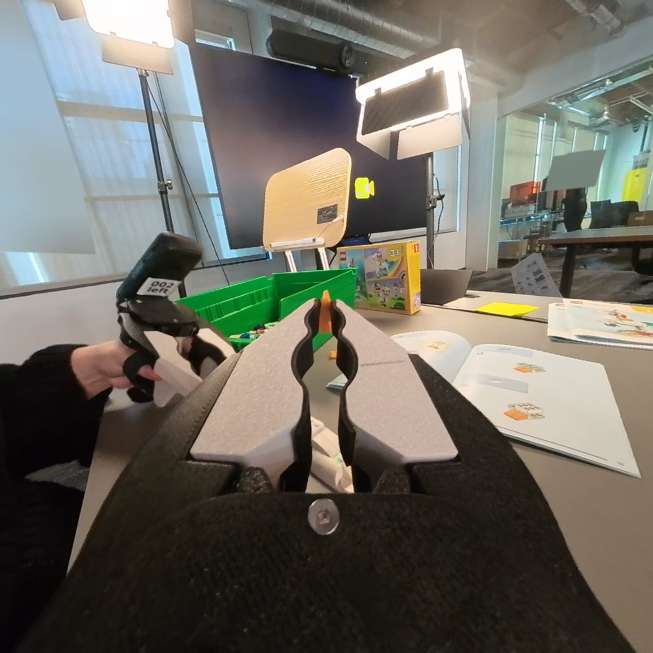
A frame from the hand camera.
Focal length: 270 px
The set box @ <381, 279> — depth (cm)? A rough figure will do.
58 cm
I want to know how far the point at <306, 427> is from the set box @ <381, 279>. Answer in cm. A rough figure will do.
53 cm
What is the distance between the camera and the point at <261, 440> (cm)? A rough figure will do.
7 cm
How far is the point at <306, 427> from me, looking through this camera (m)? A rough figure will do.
0.08 m
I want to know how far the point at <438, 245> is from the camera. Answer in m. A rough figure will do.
4.76 m
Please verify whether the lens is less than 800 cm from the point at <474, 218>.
yes
